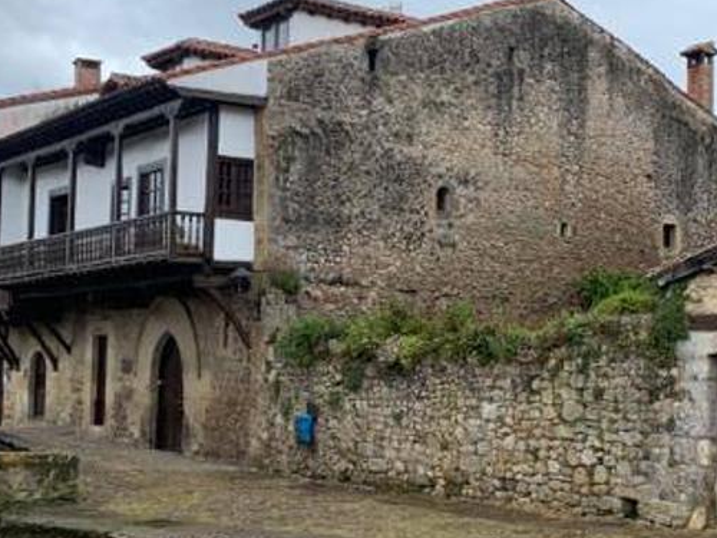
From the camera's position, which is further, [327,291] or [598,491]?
[327,291]

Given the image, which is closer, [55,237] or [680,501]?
[680,501]

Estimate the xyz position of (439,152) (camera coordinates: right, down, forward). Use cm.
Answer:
(163, -236, 2464)

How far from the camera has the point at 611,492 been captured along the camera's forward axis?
49.1ft

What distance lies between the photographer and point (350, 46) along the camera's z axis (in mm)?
23468

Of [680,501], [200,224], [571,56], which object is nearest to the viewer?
[680,501]

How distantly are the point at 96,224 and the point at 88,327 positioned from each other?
3.75 meters

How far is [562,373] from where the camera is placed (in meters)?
15.7

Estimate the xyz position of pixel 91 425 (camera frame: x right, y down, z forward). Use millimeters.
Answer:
(-6194, 3615, 27489)

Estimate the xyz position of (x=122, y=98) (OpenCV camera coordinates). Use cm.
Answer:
(-450, -325, 2276)

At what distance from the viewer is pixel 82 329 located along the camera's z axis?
92.1 feet

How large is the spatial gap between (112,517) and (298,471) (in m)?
5.88

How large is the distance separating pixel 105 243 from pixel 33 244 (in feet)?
10.7

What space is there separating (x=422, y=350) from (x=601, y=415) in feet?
11.6

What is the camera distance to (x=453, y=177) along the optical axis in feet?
81.5

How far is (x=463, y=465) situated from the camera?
55.9ft

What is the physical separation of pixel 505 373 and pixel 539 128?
10.7m

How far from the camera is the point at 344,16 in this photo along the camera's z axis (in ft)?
91.8

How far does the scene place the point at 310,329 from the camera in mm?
20469

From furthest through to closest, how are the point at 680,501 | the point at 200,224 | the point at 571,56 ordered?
the point at 571,56, the point at 200,224, the point at 680,501

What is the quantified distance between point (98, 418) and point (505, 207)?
1038cm

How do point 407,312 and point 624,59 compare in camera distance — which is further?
point 624,59

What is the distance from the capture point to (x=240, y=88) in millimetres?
22089
